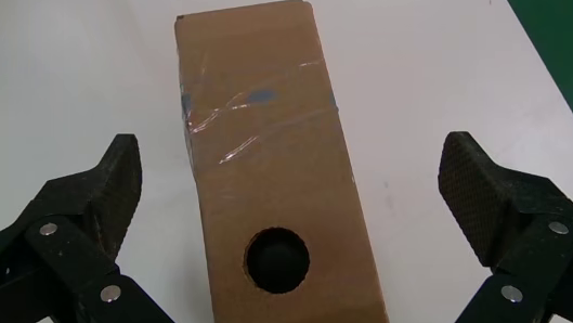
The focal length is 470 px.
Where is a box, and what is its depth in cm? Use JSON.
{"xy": [276, 173], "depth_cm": 15.4}
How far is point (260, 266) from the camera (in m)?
0.15
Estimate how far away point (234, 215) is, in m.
0.15
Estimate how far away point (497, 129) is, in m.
0.42
